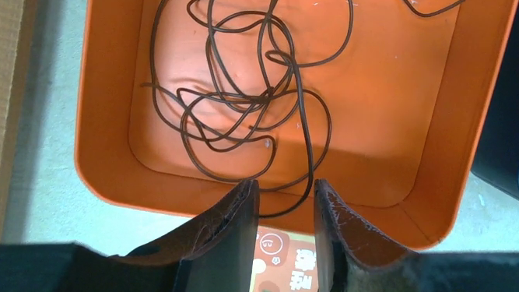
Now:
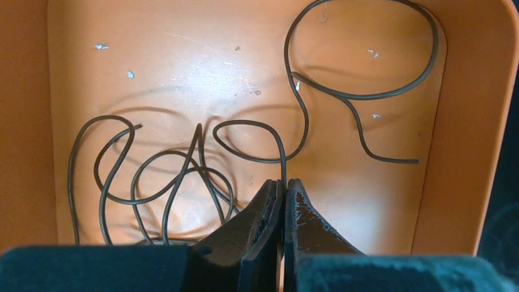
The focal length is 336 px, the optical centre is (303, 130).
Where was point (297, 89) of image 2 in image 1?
out of view
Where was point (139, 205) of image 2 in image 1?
[210, 61]
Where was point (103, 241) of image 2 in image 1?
[173, 92]
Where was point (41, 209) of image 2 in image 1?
[131, 47]
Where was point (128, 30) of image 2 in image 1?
out of view
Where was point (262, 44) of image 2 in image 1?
out of view
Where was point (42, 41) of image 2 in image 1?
out of view
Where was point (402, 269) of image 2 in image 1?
on the gripper
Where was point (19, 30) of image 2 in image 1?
out of view
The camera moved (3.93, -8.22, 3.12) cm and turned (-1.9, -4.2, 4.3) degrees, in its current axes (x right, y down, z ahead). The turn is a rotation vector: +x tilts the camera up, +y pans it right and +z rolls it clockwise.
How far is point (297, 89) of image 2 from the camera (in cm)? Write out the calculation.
Match in image 1: out of view, so can't triangulate
Depth by eye: about 15.7 cm
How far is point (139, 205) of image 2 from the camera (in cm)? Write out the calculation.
Match in image 1: (210, 61)
Lens distortion: small
Without the rotation = (210, 61) rotated by (1.9, 4.2, -4.3) degrees = (230, 57)
Disparity in y = 57 - 205 = -148 px
Pixels from centre = 57 - 130 = -73 px
Depth = (focal length * move down - pixels from centre * move ahead) / disparity = (336 * (-8.22) - (-73) * 3.12) / (-148) = (-2761.92 - (-227.76)) / (-148) = -2534.16 / (-148) = 17.1 cm
